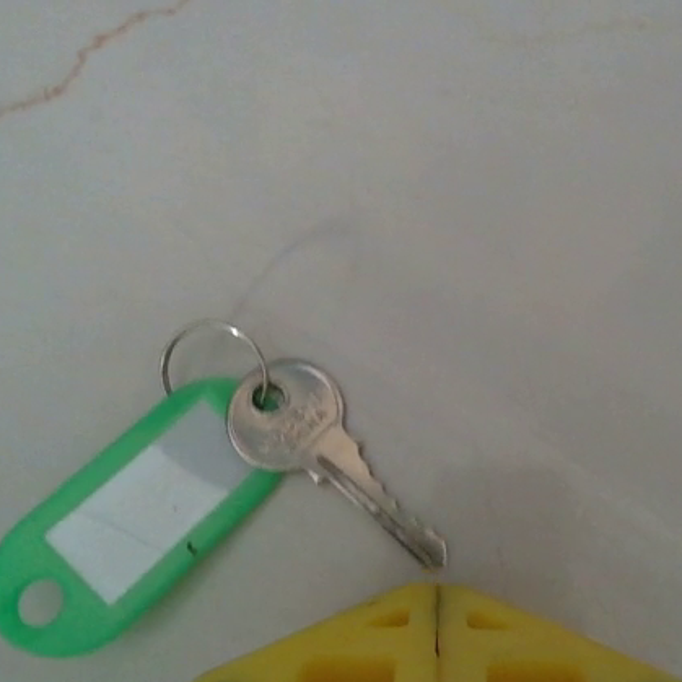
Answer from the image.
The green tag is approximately twenty-two millimetres in width.
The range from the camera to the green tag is ninety-six millimetres.
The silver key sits one hundred millimetres from the camera.
